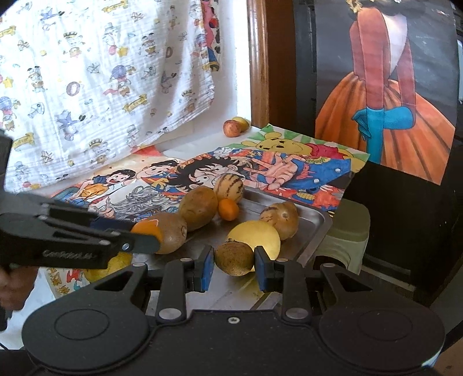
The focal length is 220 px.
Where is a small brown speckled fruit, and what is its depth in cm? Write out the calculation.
Location: (233, 258)
Opposite edges: (234, 241), (234, 276)
Span in the image = 276 - 241 = 35 px
Actual span ≈ 2.3 cm
Distance from the camera = focal length · actual span / span in the image = 220 · 2.3 / 35 = 14.5 cm
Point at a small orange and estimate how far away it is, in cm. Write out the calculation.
Location: (229, 210)
Opposite edges: (228, 198), (228, 221)
Span in the image = 221 - 198 = 23 px
Actual span ≈ 3.2 cm
Distance from the camera = focal length · actual span / span in the image = 220 · 3.2 / 23 = 30.6 cm
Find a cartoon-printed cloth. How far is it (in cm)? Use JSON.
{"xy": [289, 168], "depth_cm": 43.2}
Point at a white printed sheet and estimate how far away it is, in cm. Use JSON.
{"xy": [101, 72], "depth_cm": 36.1}
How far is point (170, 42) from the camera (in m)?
0.47
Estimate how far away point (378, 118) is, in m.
0.63
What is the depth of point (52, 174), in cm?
36.1
